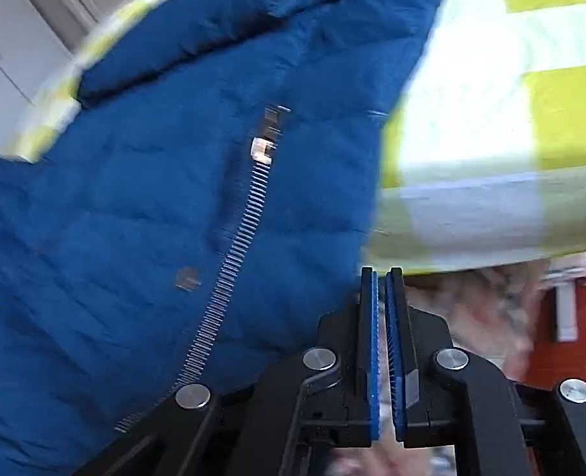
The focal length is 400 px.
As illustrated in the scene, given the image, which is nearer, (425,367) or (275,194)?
(425,367)

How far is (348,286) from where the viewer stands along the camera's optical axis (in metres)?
0.13

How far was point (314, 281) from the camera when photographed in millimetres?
138

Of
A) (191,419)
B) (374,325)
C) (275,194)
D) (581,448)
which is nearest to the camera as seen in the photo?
(581,448)

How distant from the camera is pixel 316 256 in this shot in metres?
0.14

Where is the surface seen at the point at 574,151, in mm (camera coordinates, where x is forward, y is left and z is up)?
(109, -96, 28)

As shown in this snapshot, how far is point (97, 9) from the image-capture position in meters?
1.67

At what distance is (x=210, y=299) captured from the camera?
158mm

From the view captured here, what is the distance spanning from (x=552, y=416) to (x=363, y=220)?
9.4 centimetres

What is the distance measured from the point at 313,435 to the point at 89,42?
89.0cm

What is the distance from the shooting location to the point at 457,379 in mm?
68

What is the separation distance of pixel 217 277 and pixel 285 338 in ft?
0.13

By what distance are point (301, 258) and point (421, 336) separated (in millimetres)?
65

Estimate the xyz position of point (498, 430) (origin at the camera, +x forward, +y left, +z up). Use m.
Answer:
(0.053, -0.031, -0.033)

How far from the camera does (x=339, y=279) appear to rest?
13.4 cm

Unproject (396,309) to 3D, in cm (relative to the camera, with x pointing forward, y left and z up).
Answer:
(9.7, -2.6, -1.9)

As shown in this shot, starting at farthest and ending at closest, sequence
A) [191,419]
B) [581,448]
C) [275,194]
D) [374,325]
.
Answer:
[275,194] > [374,325] > [191,419] > [581,448]

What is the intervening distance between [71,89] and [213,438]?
0.74 m

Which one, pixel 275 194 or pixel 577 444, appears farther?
pixel 275 194

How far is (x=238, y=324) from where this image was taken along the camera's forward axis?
0.15 metres

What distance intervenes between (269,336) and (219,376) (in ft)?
0.09

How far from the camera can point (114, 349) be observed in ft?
0.55

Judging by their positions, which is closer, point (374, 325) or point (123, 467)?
point (123, 467)
